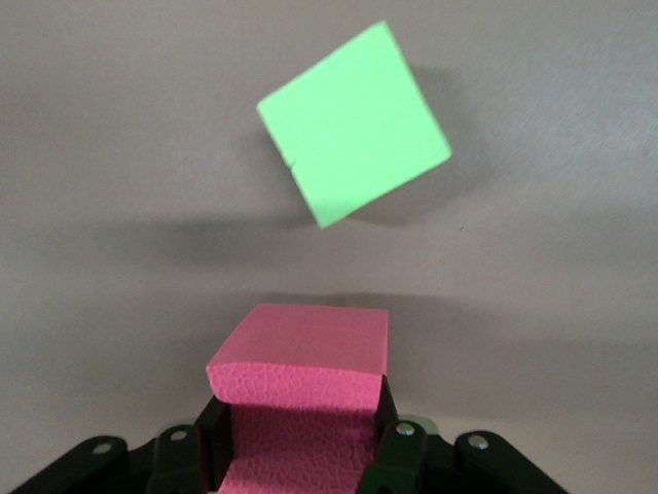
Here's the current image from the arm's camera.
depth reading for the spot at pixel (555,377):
219 millimetres
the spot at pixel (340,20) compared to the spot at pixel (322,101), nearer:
the spot at pixel (322,101)
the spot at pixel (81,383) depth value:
277 millimetres
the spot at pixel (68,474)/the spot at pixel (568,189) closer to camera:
the spot at pixel (68,474)
